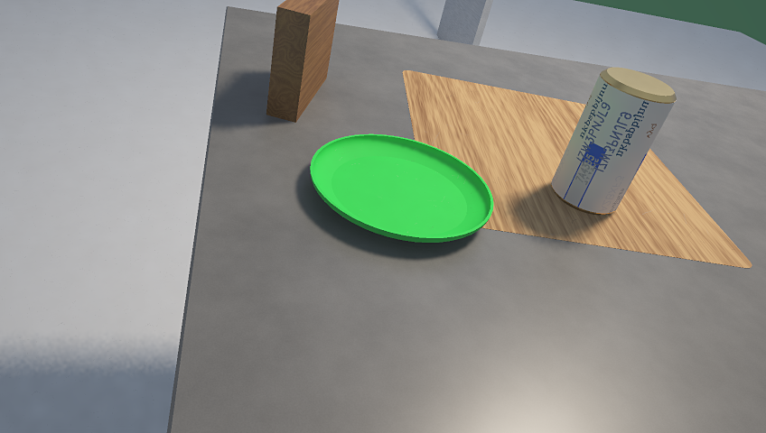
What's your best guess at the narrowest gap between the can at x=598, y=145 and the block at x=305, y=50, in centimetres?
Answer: 25.7
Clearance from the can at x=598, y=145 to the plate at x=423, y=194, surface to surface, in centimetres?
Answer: 8.3
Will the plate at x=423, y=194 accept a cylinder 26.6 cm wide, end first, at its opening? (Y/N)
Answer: N
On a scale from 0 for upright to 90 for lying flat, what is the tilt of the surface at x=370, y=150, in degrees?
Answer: 69
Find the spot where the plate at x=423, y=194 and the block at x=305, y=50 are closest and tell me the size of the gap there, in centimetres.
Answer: 6.4
